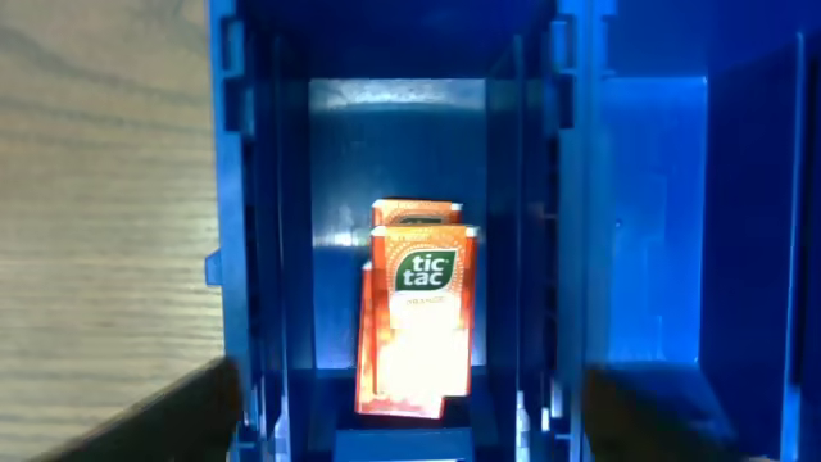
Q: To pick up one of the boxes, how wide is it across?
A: Around 3.7 cm
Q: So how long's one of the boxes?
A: Around 6.4 cm
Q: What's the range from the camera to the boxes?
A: Around 15.9 cm
